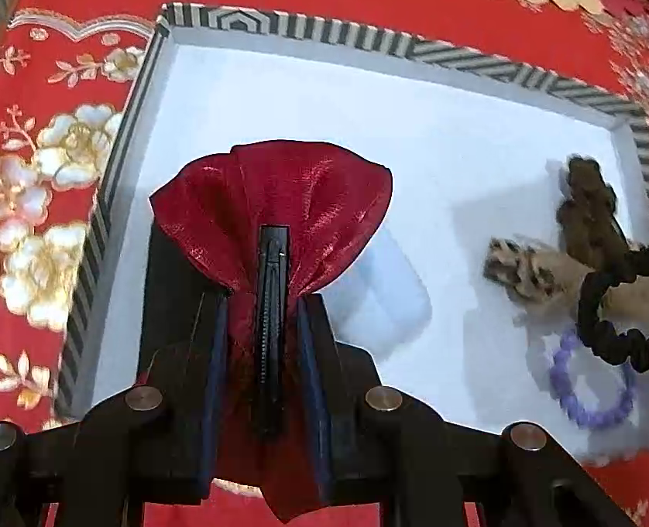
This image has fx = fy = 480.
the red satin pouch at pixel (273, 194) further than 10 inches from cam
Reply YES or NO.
NO

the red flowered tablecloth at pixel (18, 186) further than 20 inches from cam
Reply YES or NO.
NO

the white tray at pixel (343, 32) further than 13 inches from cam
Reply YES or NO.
NO

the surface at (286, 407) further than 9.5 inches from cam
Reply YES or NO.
NO

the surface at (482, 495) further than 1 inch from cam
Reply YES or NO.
YES

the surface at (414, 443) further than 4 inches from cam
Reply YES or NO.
NO

